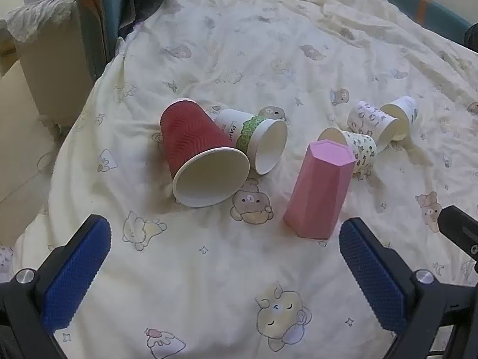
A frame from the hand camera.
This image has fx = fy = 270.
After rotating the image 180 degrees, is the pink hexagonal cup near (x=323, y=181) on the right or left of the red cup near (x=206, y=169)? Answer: Left.
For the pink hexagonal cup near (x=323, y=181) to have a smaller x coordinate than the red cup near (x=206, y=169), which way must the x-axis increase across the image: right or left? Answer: Left.
